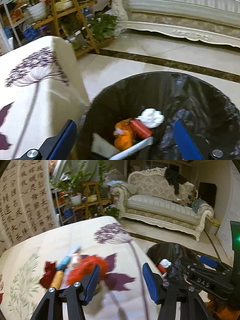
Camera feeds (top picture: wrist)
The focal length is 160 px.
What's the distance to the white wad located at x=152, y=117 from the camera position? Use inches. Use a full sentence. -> The distance between the lens and the white wad located at x=152, y=117 is 12.1 in.
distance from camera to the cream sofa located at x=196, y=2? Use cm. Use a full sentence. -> The cream sofa located at x=196, y=2 has a depth from the camera of 108.0 cm.
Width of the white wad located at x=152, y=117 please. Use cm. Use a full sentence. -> Measured across, the white wad located at x=152, y=117 comes to 4.5 cm.
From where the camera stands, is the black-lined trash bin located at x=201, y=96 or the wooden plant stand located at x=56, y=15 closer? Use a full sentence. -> Between the wooden plant stand located at x=56, y=15 and the black-lined trash bin located at x=201, y=96, the nearer to the camera turns out to be the black-lined trash bin.
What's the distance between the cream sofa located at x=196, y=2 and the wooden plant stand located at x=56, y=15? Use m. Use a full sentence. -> The actual distance between the cream sofa located at x=196, y=2 and the wooden plant stand located at x=56, y=15 is close to 1.125 m.
